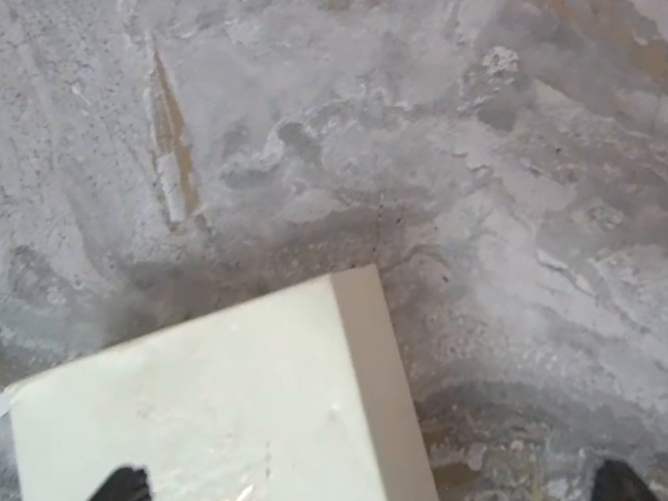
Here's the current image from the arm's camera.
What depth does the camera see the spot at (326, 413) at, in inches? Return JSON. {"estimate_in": 6.3}
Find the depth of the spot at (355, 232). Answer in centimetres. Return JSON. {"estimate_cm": 19.3}
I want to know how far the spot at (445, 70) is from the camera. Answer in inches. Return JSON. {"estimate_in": 7.2}
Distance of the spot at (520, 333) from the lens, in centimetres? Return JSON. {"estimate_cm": 17.8}
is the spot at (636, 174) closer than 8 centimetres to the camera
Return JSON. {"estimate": false}
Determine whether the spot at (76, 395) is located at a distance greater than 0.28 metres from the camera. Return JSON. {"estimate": false}
